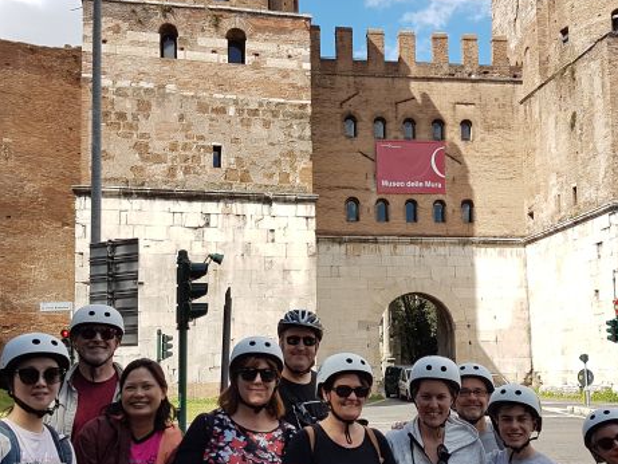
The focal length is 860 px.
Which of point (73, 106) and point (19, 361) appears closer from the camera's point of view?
point (19, 361)

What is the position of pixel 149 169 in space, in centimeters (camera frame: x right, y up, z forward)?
(-453, 177, 2547)

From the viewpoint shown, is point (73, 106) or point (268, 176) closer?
point (268, 176)

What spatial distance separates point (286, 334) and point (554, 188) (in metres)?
25.7

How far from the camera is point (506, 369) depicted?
95.9 feet

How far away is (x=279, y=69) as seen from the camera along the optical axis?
2660 cm

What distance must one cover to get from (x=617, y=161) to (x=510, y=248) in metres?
6.43

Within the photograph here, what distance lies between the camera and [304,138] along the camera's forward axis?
26.4 metres

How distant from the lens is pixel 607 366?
24244 mm

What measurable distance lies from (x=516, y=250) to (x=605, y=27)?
8157 mm

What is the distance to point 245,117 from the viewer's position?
26160 millimetres

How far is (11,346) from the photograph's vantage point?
136 inches

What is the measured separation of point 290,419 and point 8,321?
27126 mm

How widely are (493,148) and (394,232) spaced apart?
495cm

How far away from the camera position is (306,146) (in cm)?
2637

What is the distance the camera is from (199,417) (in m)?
3.42

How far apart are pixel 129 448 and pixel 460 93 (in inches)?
1139

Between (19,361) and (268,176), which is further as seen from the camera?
(268,176)

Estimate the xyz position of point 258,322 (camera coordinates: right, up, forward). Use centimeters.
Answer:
(-147, -265, 2528)

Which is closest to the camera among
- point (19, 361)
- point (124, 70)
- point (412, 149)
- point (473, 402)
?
point (19, 361)

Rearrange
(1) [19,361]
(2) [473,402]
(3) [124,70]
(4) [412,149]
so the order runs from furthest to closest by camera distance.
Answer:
(4) [412,149] → (3) [124,70] → (2) [473,402] → (1) [19,361]

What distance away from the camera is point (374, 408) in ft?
81.8

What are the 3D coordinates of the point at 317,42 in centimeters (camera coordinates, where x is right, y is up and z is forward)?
(33, 672, 3111)
